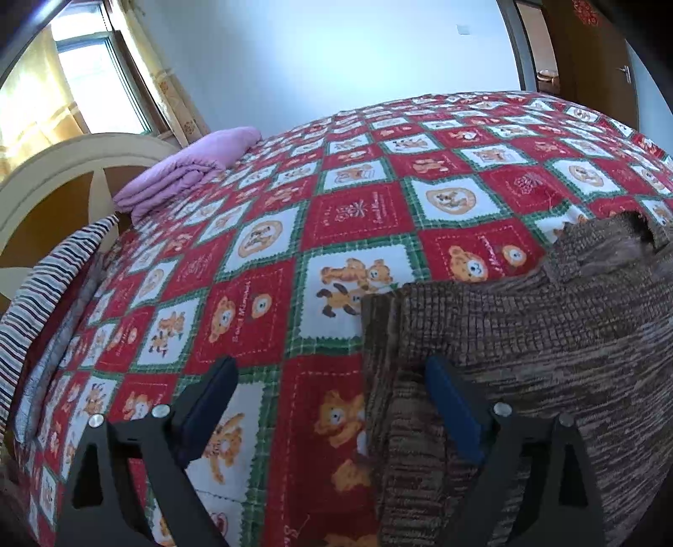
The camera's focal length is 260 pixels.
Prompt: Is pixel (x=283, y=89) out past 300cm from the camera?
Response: No.

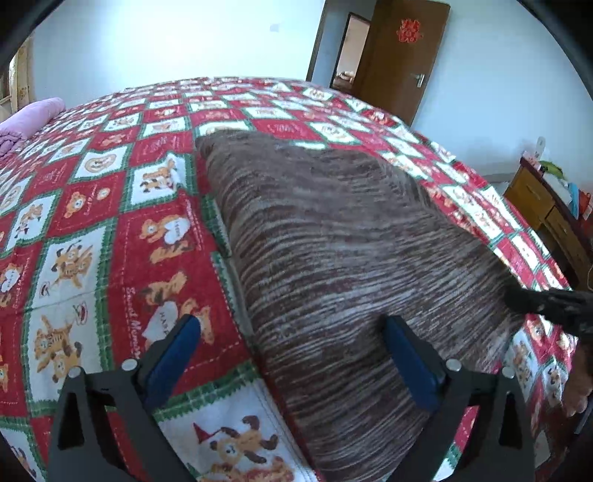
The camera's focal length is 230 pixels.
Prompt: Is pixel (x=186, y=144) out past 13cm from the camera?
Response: Yes.

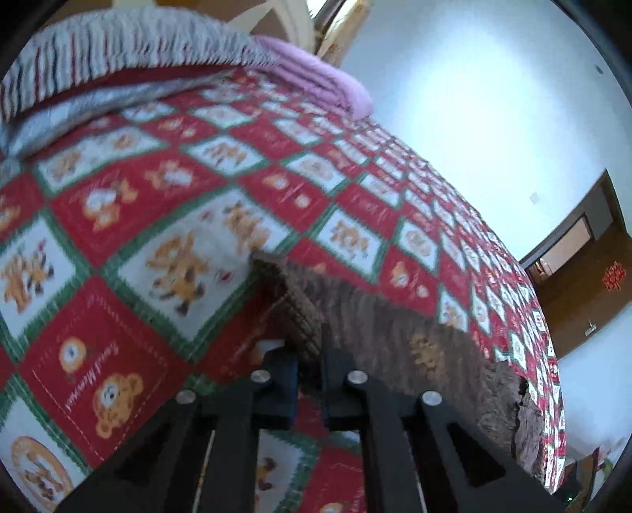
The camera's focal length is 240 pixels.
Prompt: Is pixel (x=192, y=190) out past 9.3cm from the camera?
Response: Yes.

